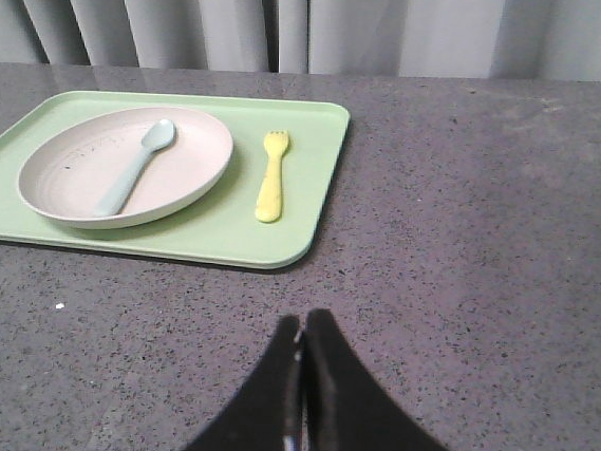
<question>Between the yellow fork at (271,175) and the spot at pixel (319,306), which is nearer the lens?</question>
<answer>the spot at pixel (319,306)</answer>
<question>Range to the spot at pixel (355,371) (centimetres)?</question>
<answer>8.7 cm</answer>
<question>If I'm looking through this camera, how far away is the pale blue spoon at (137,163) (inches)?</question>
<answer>20.3 in</answer>
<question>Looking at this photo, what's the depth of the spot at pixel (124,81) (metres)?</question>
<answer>0.699 m</answer>
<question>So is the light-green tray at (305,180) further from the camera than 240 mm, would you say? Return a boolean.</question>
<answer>true</answer>
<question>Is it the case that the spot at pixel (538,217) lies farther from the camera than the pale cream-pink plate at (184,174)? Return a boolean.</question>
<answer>false</answer>
